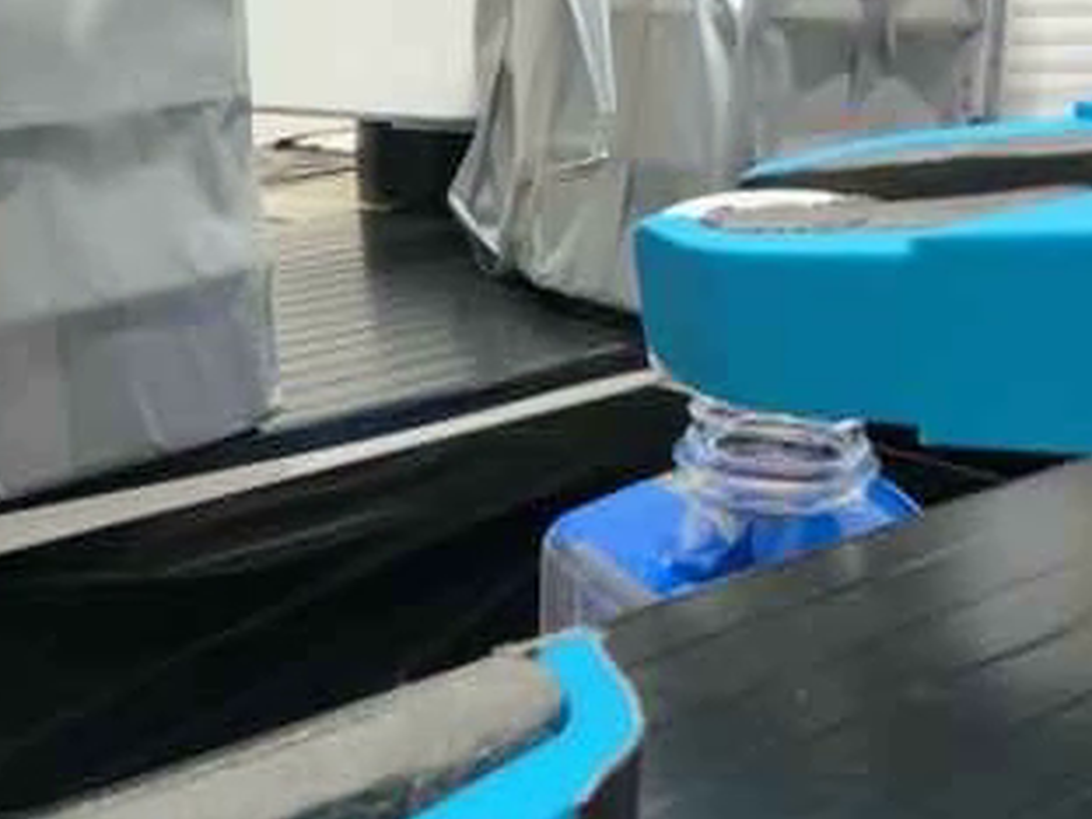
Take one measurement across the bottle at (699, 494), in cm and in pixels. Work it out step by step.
Real span ≈ 7.0 cm
Edge pixels: (542, 547), (865, 439)
Span in the image = √((865 − 542)² + (547 − 439)²) = 341 px
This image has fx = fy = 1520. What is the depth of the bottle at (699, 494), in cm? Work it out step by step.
Depth = focal length × real span / span in the image = 1520 × 7.0 / 341 = 31.2 cm
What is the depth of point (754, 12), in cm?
36.7
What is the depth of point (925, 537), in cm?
27.0
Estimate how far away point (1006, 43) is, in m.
0.429
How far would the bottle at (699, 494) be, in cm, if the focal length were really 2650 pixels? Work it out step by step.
Depth = focal length × real span / span in the image = 2650 × 7.0 / 341 = 54.4 cm
